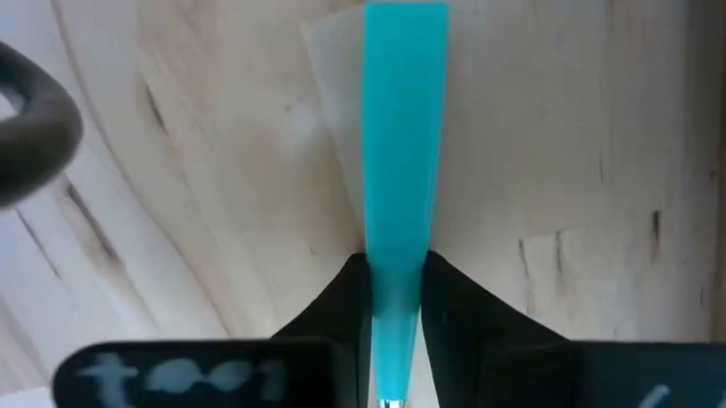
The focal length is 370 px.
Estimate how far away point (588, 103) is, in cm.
9.8
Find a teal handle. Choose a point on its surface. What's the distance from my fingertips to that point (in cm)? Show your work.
Where the fingertips would meet: pixel (400, 271), depth ~ 11.0 cm
Teal handle: pixel (406, 26), depth ~ 7.8 cm
Forward = object depth - fingertip depth = 7.8 - 11.0 = -3.2 cm
Right of the fingertips ~ -0.1 cm
Down from the fingertips ~ -5.8 cm
Distance = sqrt(forward**2 + right**2 + down**2) = sqrt((-3.2)**2 + (-0.1)**2 + (-5.8)**2) = 6.6 cm
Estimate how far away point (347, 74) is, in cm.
9.5
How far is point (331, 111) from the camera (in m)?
0.100
